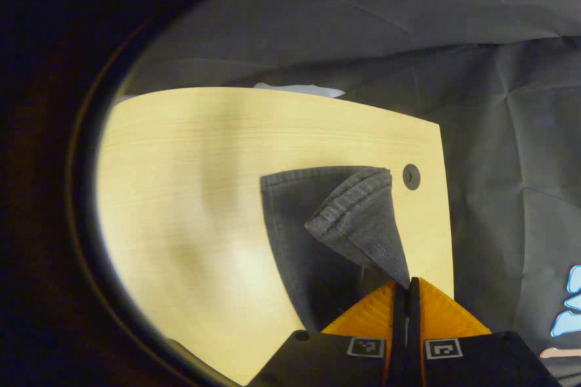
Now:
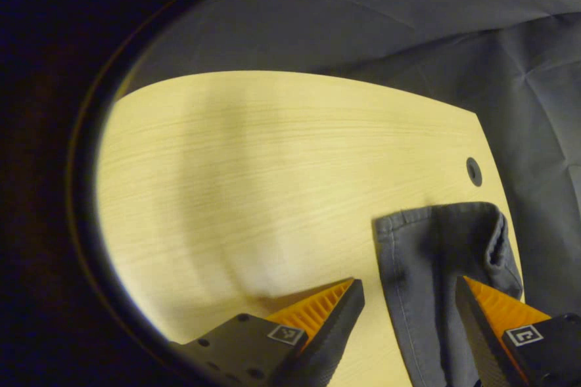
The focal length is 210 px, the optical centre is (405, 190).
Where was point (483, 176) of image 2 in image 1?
[421, 182]
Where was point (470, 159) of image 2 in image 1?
[410, 166]
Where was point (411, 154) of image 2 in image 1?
[342, 158]
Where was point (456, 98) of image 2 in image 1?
[433, 106]
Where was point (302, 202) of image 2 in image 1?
[253, 182]
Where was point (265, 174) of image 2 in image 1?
[235, 163]
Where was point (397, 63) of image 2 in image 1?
[395, 64]
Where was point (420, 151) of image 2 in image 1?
[353, 156]
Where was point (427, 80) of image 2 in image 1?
[418, 85]
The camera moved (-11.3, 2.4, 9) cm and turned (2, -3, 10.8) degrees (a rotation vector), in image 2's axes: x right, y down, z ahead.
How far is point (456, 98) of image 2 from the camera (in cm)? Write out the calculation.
Same point in image 1: (433, 106)
Lens distortion: too large to triangulate
Depth by eye ≈ 86.6 cm
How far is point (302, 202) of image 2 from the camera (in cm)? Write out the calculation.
Same point in image 1: (253, 182)
Lens distortion: too large to triangulate
Depth by eye ≈ 16.3 cm
